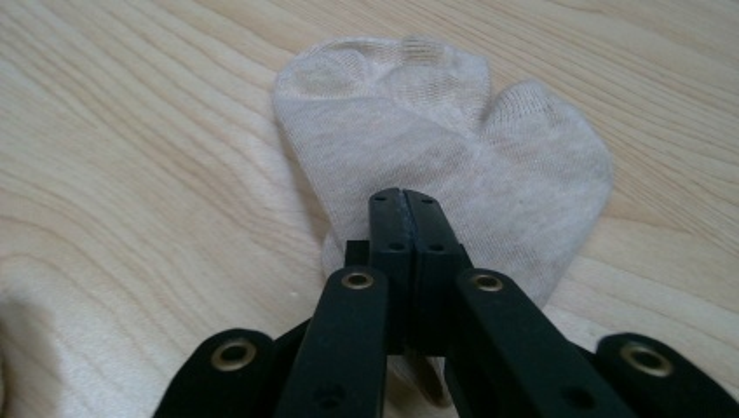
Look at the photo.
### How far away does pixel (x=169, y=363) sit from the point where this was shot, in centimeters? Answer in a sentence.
The distance between the lens and pixel (x=169, y=363) is 9.6 cm.

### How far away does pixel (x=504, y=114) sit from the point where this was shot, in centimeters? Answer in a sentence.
The distance between the lens and pixel (x=504, y=114) is 12.5 cm.

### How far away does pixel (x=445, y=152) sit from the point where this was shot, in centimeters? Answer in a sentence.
The distance between the lens and pixel (x=445, y=152) is 11.0 cm.

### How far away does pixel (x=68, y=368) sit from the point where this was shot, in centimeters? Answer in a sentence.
The distance between the lens and pixel (x=68, y=368) is 9.3 cm.

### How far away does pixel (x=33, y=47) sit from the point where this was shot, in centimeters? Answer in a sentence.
The distance between the lens and pixel (x=33, y=47) is 13.8 cm.

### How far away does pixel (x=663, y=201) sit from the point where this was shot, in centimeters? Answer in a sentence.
The distance between the lens and pixel (x=663, y=201) is 13.2 cm.

